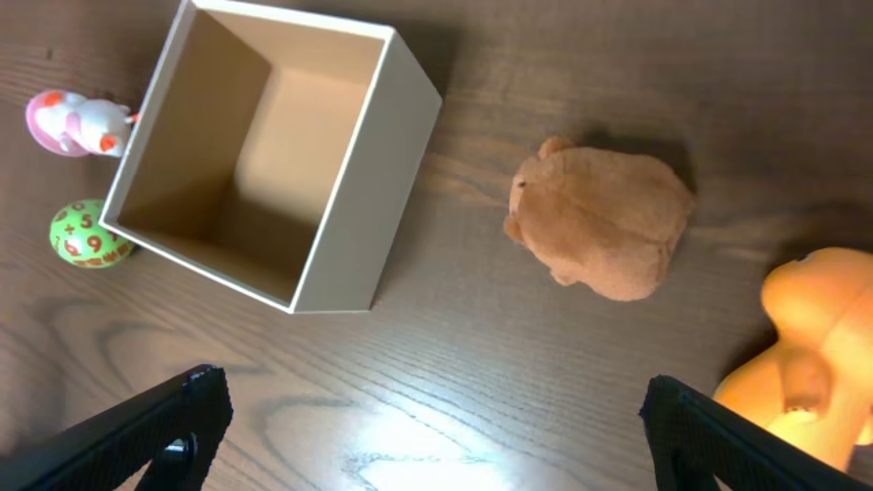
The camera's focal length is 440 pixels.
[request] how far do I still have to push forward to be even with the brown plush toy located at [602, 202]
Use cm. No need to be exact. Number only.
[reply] 16
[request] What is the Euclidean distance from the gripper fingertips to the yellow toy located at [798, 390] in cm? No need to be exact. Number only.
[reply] 22
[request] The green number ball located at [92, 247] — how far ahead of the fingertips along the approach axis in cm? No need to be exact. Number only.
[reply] 28
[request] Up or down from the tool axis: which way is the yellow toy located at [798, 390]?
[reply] down
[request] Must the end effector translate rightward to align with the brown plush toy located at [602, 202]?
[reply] yes
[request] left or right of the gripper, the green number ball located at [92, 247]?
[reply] left
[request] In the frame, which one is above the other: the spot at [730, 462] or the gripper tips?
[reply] the gripper tips
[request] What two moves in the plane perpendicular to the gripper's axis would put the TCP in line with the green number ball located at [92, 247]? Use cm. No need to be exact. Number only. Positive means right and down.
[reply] (-31, 10)
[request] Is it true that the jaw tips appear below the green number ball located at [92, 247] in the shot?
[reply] yes
